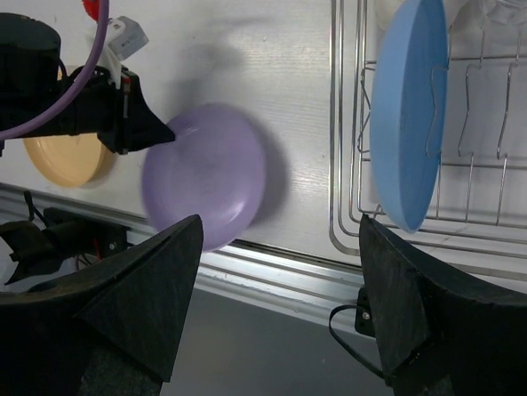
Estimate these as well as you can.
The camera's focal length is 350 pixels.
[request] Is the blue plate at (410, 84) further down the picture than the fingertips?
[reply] No.
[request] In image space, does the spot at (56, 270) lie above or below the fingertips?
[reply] Below.
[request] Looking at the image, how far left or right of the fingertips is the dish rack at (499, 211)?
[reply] Right 23.2 cm.
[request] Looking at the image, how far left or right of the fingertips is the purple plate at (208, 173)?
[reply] Left 11.9 cm.
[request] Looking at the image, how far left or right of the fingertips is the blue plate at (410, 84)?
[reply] Right 8.0 cm.
